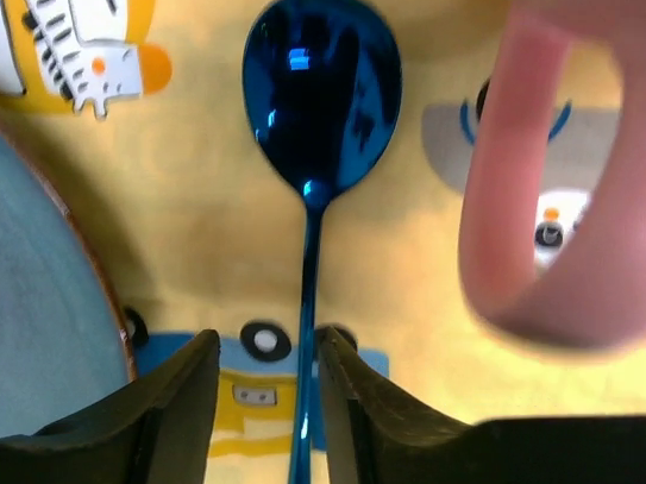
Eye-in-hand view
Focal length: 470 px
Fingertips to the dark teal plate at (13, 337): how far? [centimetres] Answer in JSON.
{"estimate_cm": 10.3}
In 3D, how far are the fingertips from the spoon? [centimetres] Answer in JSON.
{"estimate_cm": 8.1}
